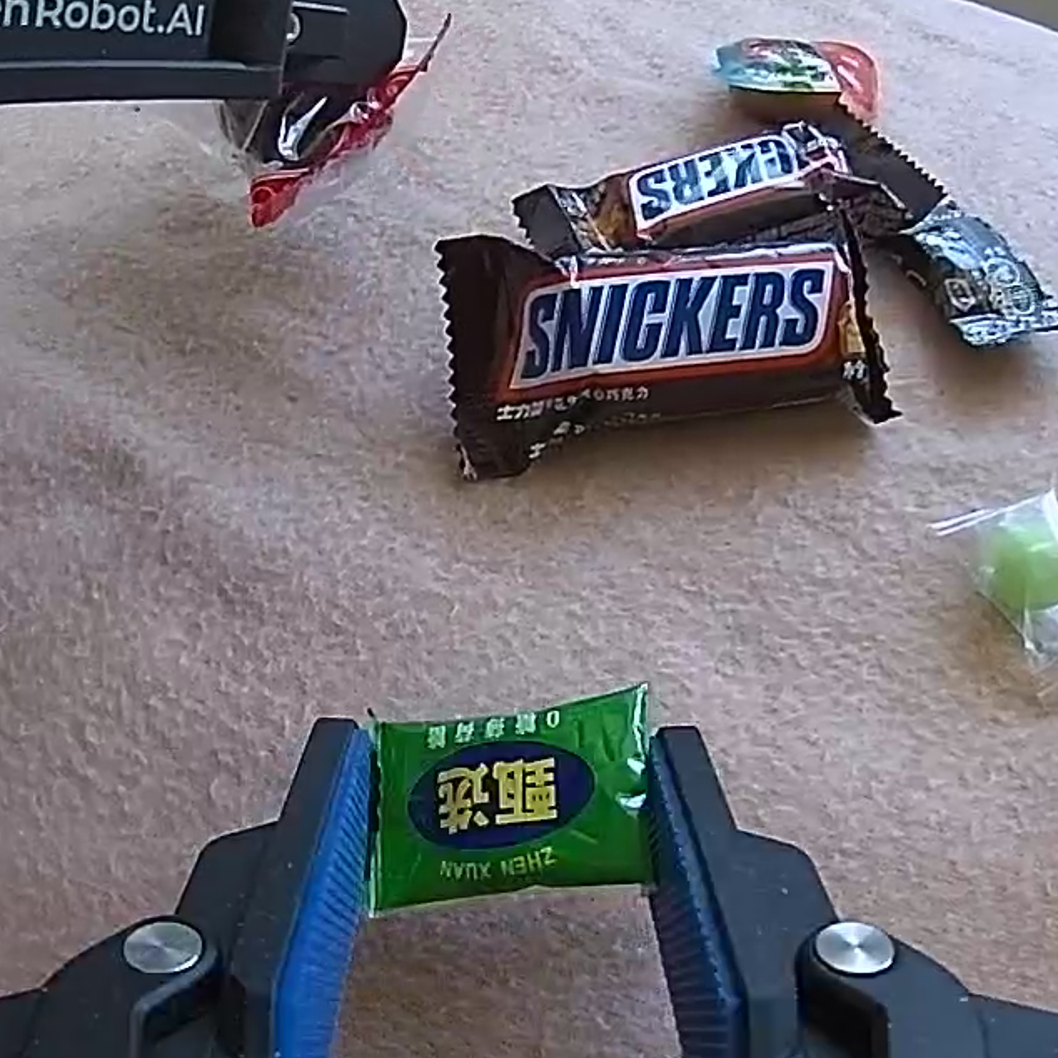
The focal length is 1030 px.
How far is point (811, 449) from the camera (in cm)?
17.3
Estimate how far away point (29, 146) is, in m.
0.246
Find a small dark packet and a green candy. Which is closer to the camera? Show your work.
Small dark packet: pixel (566, 346), depth ~ 16.4 cm
Green candy: pixel (501, 798), depth ~ 11.2 cm
Depths: 11.2 < 16.4
Answer: green candy
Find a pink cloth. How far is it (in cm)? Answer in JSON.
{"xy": [139, 504], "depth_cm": 17.1}
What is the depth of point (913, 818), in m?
0.132
